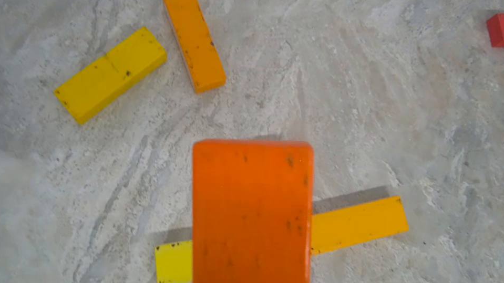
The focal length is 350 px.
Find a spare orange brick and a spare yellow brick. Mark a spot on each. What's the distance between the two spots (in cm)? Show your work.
Spare orange brick: pixel (194, 39), depth: about 30.5 cm
Spare yellow brick: pixel (111, 73), depth: about 28.6 cm
Gap in the image plane: about 7.2 cm
Depth gap = 30.5 - 28.6 = 1.9 cm
Straight-line distance = sqrt(gap in the image plane^2 + depth gap^2) = sqrt(7.2^2 + 1.9^2) = 7.4 cm
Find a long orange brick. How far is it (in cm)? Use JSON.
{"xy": [252, 244], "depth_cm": 8.4}
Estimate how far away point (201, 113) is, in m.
0.307
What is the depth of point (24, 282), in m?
0.260
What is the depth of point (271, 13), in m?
0.339
